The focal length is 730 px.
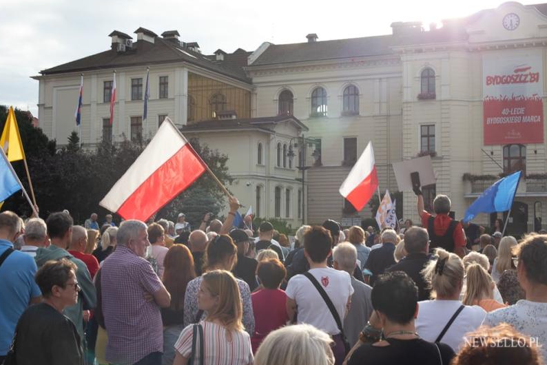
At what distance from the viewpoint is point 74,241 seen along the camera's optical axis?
7.20 meters

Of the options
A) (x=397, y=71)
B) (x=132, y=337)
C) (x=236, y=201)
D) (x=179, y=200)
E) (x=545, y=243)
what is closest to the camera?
(x=545, y=243)

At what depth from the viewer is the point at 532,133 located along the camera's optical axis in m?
47.2

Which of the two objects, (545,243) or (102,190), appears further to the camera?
(102,190)

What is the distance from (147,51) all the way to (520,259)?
5556cm

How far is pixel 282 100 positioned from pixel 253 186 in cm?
1166

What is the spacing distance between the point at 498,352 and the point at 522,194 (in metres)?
46.1

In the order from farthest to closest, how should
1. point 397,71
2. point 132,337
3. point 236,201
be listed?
point 397,71, point 236,201, point 132,337

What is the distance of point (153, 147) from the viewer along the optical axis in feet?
33.7

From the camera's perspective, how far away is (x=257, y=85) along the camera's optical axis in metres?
60.4

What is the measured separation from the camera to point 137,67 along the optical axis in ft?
184

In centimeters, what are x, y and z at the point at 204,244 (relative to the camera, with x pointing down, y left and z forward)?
(75, 83, 884)

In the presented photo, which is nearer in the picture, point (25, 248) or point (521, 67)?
point (25, 248)

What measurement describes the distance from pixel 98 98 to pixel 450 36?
27438 millimetres

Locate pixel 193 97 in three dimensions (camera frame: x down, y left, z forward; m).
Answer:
(-6.58, 6.21, 56.15)

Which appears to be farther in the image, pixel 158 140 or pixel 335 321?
pixel 158 140

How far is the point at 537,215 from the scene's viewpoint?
4646cm

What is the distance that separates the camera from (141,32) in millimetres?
59270

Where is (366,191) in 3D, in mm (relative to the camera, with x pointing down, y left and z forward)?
(224, -2235, 17507)

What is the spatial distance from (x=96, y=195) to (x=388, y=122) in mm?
23689

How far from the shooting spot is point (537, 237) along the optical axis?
416 cm

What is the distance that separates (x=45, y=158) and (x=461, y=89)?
2742 cm

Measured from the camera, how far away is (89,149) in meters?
57.5
